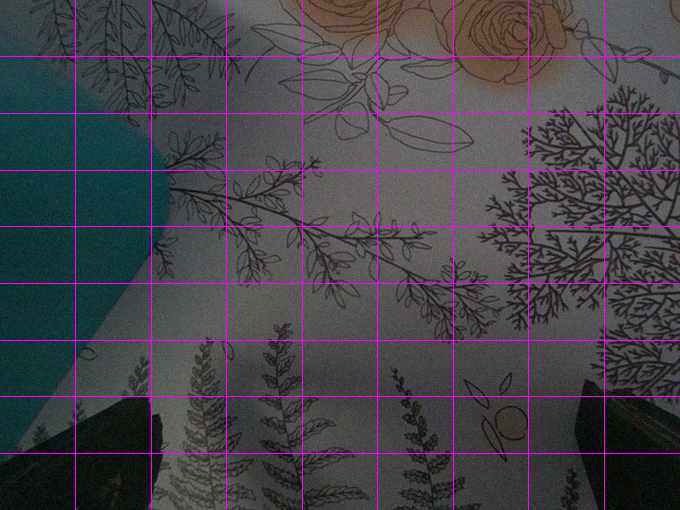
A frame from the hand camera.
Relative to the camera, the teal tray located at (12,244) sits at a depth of 8cm.
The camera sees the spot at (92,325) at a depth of 12cm.
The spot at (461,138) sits 11cm from the camera.
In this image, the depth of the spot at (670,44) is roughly 10cm.
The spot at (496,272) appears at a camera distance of 10cm.
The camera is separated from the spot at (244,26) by 12cm.
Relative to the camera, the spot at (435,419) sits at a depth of 10cm.
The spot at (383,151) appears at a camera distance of 11cm.
